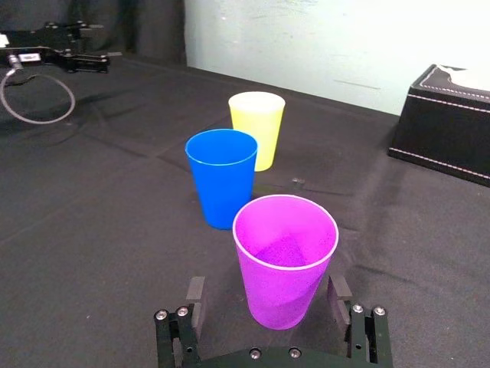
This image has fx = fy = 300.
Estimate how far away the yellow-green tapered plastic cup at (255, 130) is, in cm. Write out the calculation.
Real size ~ 5.5 cm
Edge pixels: (232, 126), (278, 135)
Size in the image = sqrt((278 - 232)**2 + (135 - 126)**2) = 47 px
Distance from the camera = focal length * real size / size in the image = 300 * 5.5 / 47 = 35.1 cm
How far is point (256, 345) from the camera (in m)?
0.21
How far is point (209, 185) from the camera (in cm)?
25.6
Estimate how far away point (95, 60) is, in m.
0.41
